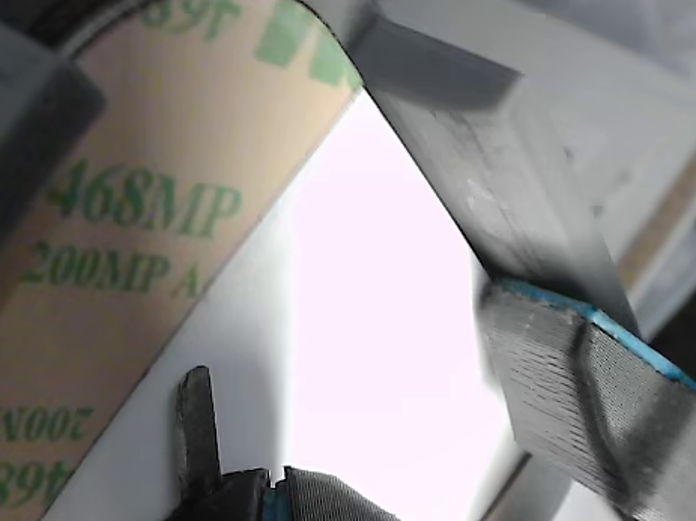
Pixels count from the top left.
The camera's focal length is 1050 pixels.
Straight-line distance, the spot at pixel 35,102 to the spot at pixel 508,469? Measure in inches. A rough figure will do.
5 in
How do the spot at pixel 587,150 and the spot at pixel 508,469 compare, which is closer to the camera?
the spot at pixel 508,469
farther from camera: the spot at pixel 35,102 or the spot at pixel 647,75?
the spot at pixel 647,75
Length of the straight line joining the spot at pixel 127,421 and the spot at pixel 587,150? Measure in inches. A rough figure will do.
67 in
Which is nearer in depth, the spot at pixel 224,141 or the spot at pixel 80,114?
the spot at pixel 80,114
